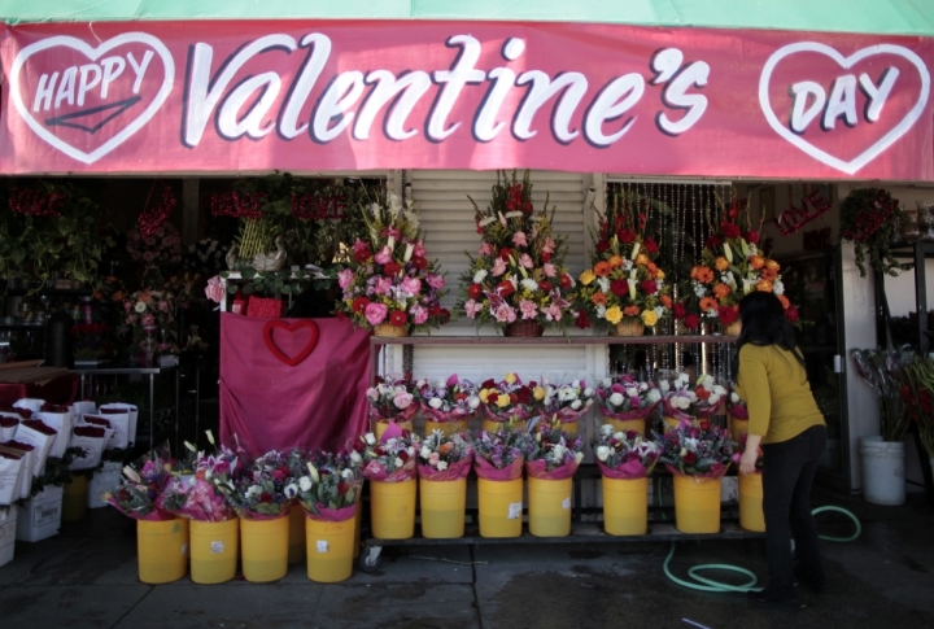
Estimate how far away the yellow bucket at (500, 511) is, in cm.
487.9
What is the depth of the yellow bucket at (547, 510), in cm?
489.8
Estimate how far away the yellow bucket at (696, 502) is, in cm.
493.0
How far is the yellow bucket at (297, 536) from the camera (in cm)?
493.2
